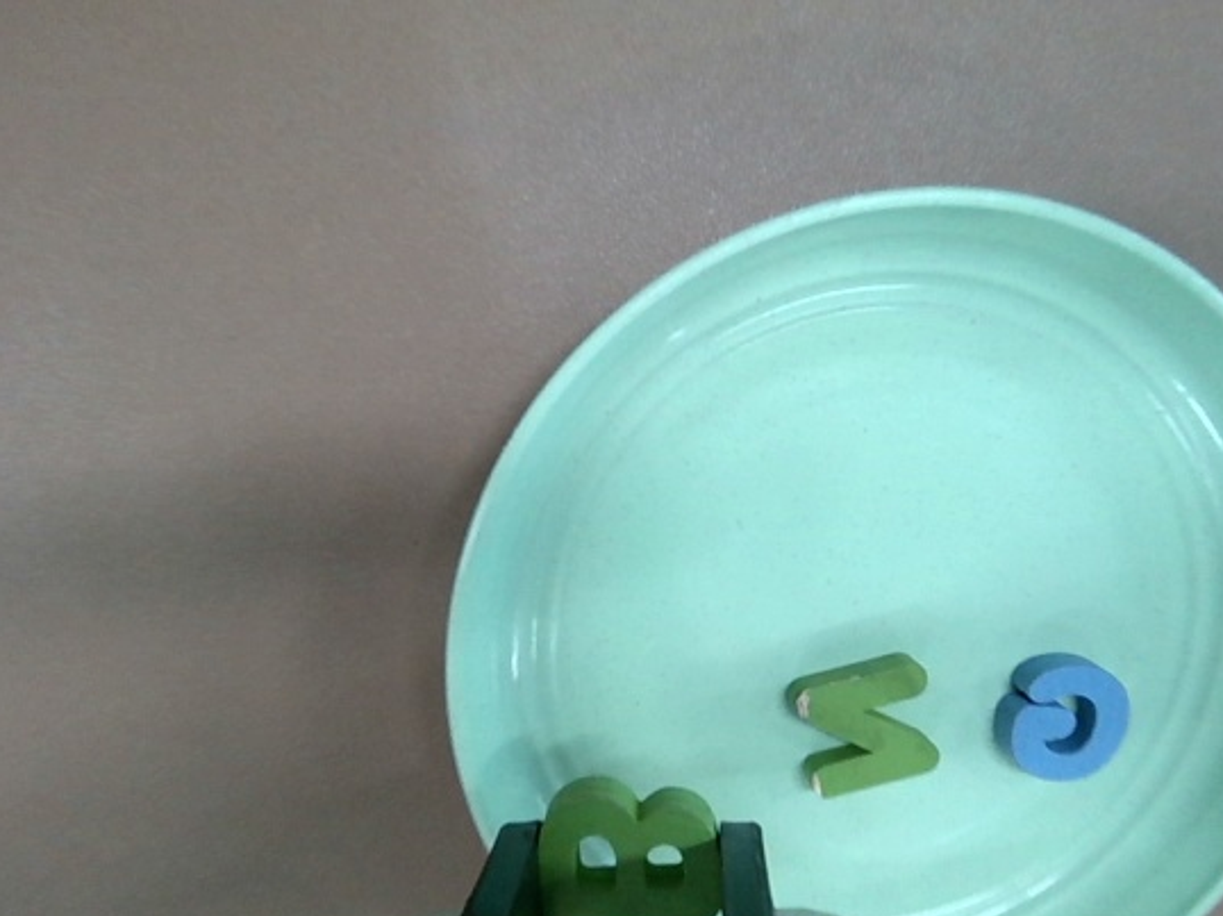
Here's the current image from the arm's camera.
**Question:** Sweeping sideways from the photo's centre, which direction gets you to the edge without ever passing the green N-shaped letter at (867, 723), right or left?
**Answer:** left

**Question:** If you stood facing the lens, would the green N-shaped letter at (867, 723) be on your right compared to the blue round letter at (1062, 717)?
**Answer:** yes

